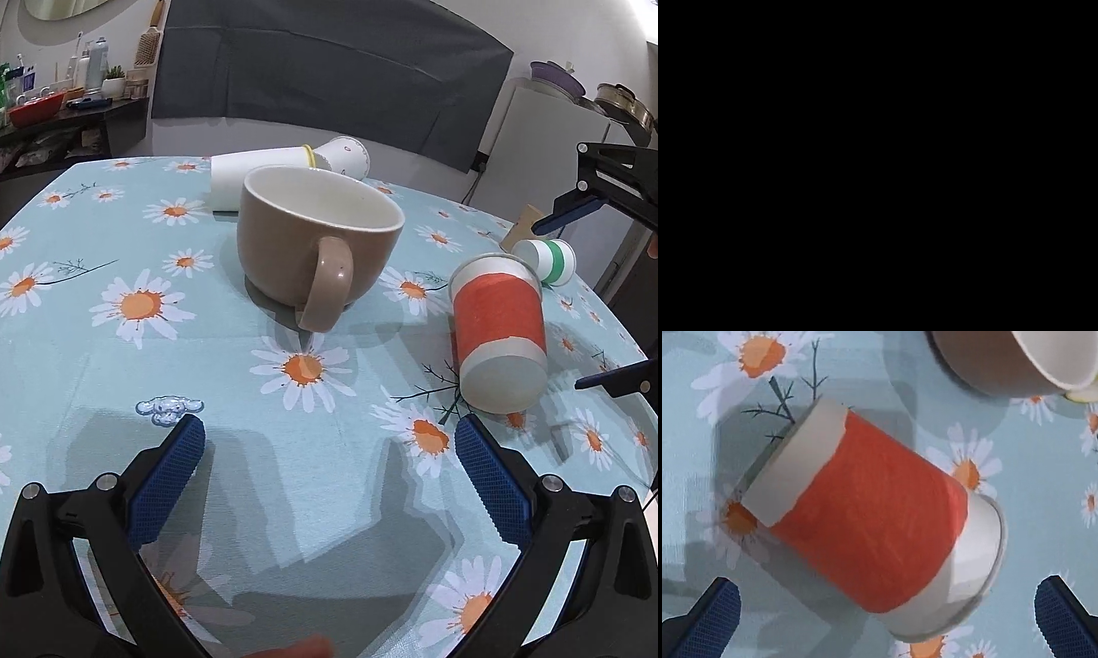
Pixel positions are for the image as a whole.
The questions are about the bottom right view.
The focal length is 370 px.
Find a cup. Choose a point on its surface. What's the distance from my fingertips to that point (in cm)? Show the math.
Where the fingertips would meet: pixel (885, 579), depth ≈ 12.9 cm
Cup: pixel (878, 520), depth ≈ 12.2 cm
Forward = object depth − fingertip depth = 12.2 − 12.9 = -0.7 cm
Right of the fingertips ≈ -0.3 cm
Down from the fingertips ≈ -2.2 cm
Total distance = √(forward² + right² + down²) = √((-0.7)² + (-0.3)² + (-2.2)²) = 2.3 cm
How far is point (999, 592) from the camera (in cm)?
23.7
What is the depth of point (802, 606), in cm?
16.9
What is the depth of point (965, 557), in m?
0.132
